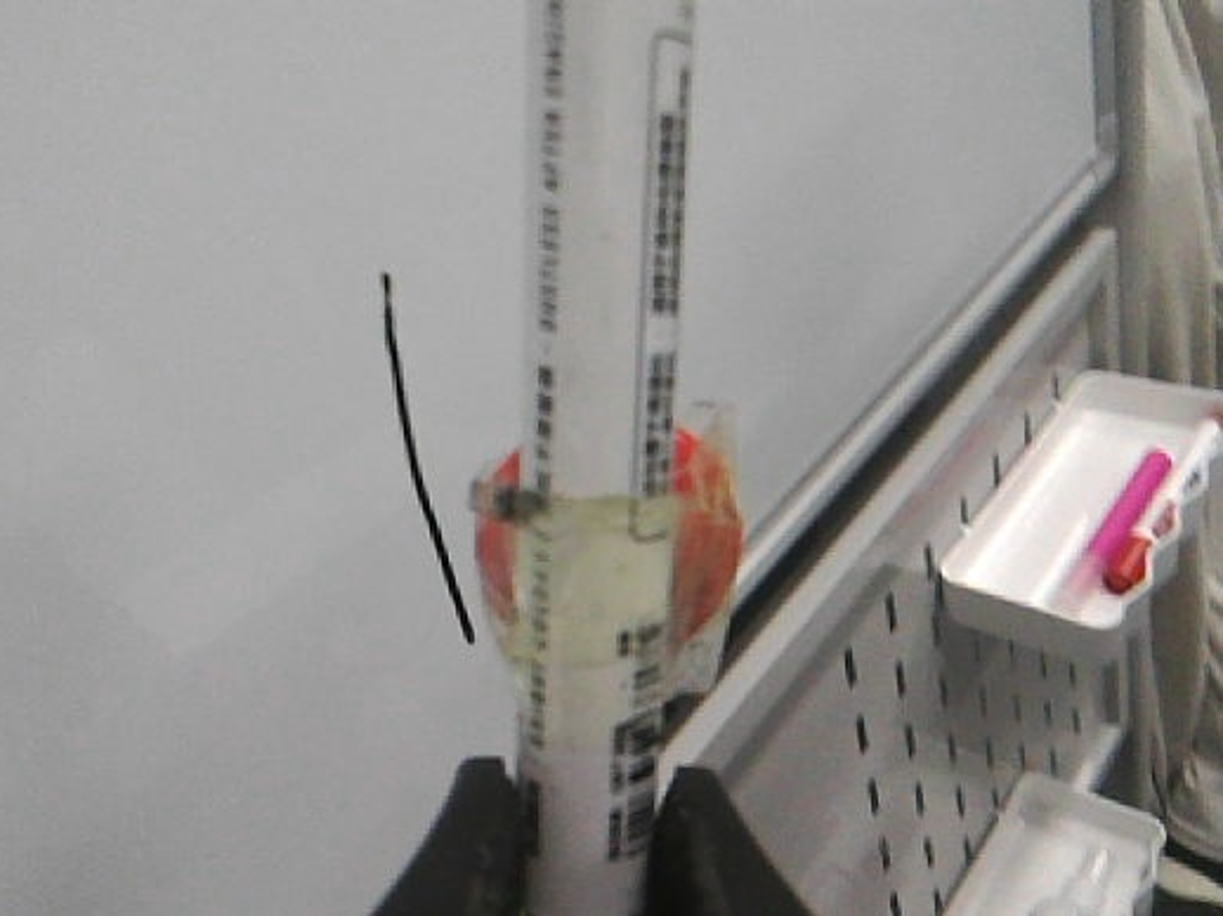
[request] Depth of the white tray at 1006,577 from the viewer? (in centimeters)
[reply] That's 58.2 cm.
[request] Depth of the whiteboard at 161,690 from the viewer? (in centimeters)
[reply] That's 25.4 cm.
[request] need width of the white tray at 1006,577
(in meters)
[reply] Just about 0.096 m.
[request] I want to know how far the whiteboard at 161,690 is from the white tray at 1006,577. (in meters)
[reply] About 0.445 m, straight-line.
